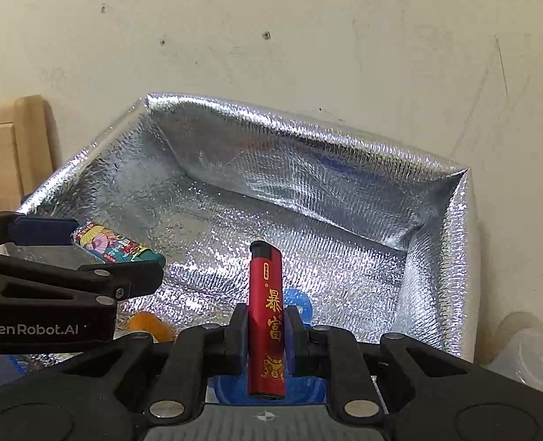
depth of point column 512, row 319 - 28.3 cm
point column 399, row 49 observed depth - 23.8 cm
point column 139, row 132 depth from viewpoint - 26.1 cm
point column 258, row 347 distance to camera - 11.5 cm
